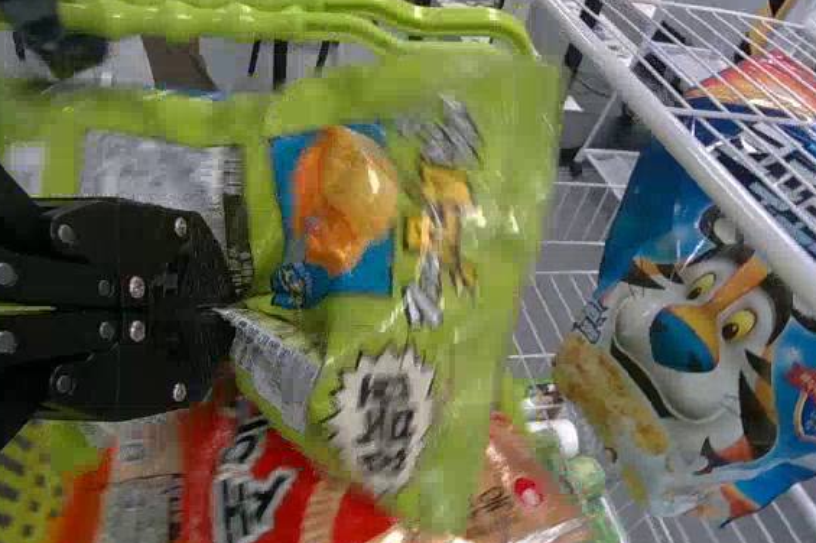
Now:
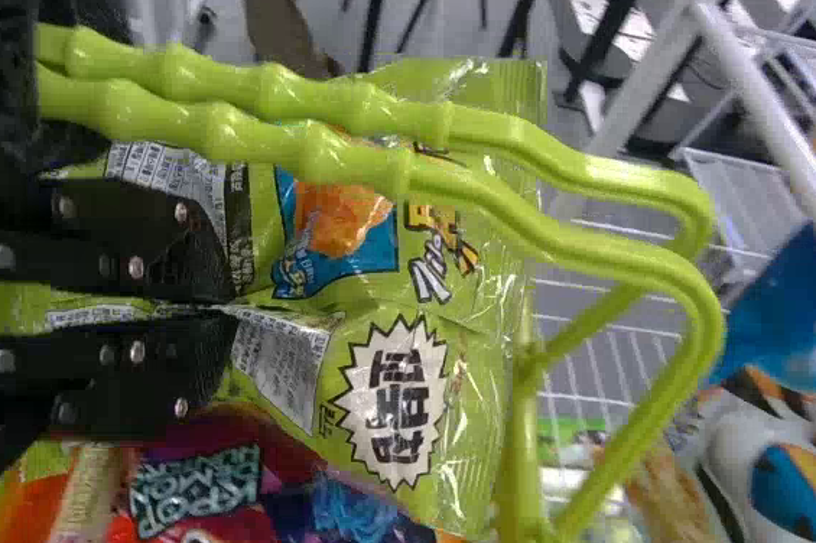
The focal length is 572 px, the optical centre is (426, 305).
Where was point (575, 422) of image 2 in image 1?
[526, 380]
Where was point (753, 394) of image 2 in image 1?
[641, 278]
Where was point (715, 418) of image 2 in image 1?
[617, 306]
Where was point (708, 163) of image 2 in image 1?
[607, 159]
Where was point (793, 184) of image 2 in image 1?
[602, 74]
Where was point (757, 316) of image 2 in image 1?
[632, 219]
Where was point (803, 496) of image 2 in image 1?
[689, 339]
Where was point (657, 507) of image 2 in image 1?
[589, 395]
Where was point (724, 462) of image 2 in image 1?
[630, 337]
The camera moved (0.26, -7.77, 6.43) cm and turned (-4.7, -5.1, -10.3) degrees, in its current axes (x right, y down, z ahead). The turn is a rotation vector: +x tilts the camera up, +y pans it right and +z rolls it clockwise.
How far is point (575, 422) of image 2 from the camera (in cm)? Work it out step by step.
In image 1: (526, 380)
Lens distortion: small
Corrected for the turn = (526, 380) rotated by (4.7, 5.1, 10.3) degrees = (567, 355)
Shift in y = 355 − 422 = -67 px
Pixels from centre = 355 − 305 = 50 px
Depth = (focal length × move down − pixels from centre × move ahead) ÷ shift = (572 × (-7.77) − 50 × 6.43) ÷ (-67) = (-4444.44 − 321.5) ÷ (-67) = -4765.94 ÷ (-67) = 71.1 cm
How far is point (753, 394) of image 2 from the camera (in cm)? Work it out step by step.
In image 1: (641, 278)
Lens distortion: small
Corrected for the turn = (641, 278) rotated by (4.7, 5.1, 10.3) degrees = (708, 274)
Shift in y = 274 − 394 = -120 px
Pixels from centre = 274 − 305 = -31 px
Depth = (focal length × move down − pixels from centre × move ahead) ÷ shift = (572 × (-7.77) − (-31) × 6.43) ÷ (-120) = (-4444.44 − (-199.33)) ÷ (-120) = -4245.11 ÷ (-120) = 35.4 cm
